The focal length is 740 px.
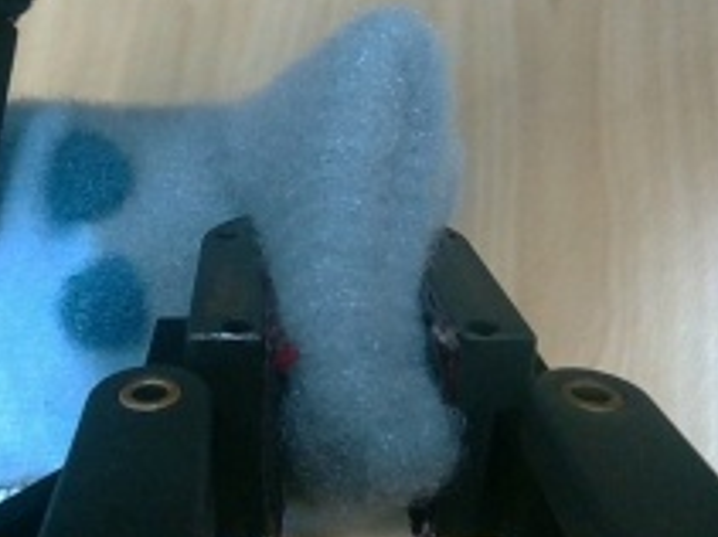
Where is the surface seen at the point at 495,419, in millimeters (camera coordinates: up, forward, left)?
(-15, 78, -13)

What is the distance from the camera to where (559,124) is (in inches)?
8.46

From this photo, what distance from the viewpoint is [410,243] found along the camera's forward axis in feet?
0.294

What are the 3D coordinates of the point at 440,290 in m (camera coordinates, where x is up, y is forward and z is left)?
(-0.002, 0.084, -0.009)

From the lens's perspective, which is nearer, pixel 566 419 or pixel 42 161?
pixel 566 419

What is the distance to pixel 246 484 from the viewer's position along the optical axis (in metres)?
0.074

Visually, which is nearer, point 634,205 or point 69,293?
point 69,293

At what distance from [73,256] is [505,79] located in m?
0.159

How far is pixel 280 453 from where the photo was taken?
81mm

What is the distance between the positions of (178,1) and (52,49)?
0.189 ft

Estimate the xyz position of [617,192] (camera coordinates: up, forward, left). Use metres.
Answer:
(0.020, 0.204, -0.067)

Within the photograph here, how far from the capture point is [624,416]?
0.236 feet

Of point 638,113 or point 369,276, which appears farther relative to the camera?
point 638,113

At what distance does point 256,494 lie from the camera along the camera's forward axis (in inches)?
2.92

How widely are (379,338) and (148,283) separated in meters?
0.036

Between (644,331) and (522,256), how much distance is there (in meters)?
0.035

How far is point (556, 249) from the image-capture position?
0.202m

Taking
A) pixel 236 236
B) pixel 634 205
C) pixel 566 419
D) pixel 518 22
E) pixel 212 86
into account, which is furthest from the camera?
pixel 212 86

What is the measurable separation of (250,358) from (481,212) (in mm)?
149

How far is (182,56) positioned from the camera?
10.34 inches

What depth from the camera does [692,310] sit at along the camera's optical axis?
18.9 cm

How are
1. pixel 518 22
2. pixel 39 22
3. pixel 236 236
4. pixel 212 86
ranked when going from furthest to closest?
pixel 39 22 → pixel 212 86 → pixel 518 22 → pixel 236 236
